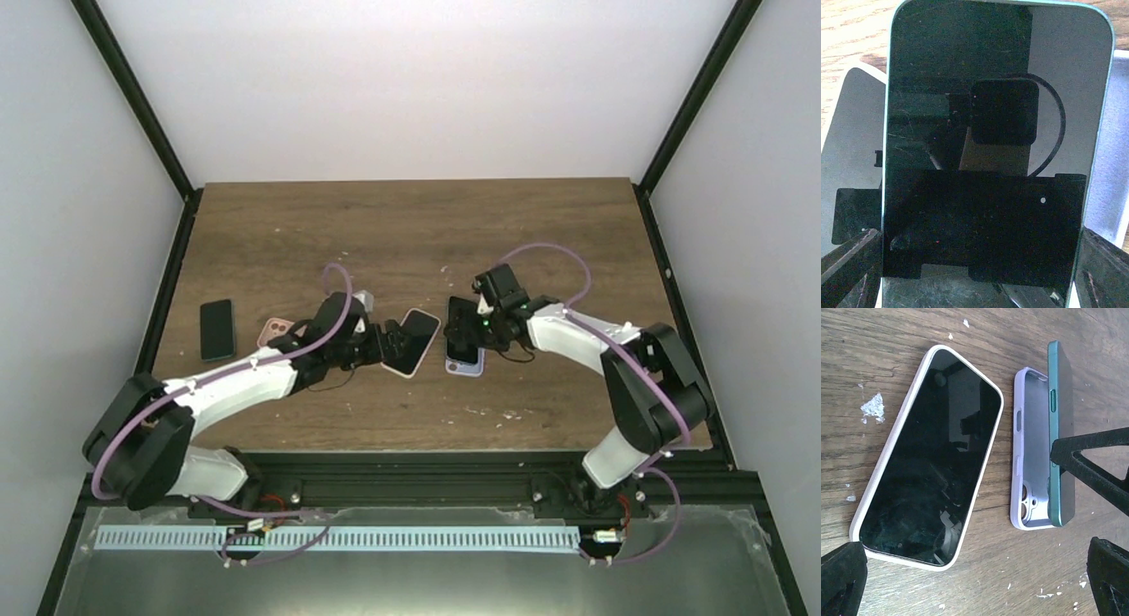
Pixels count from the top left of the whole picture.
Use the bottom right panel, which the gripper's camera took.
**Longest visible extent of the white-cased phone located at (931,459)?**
0.152 meters.

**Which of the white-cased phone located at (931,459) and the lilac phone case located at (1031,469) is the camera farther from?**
The lilac phone case.

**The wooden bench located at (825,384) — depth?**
0.144 meters.

